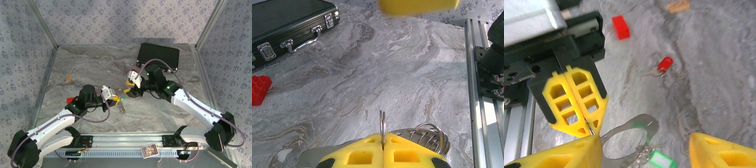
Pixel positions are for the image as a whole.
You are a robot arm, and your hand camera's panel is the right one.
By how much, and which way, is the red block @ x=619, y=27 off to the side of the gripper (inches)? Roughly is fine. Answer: 2 in to the left
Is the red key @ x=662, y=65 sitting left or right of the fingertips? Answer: Right
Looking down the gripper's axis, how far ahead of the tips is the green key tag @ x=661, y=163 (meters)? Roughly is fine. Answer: 0.14 m
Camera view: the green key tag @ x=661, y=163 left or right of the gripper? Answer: Right
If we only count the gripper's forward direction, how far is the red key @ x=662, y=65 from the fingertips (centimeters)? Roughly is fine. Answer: 31 cm
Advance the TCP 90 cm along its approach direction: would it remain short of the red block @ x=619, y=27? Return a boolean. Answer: False
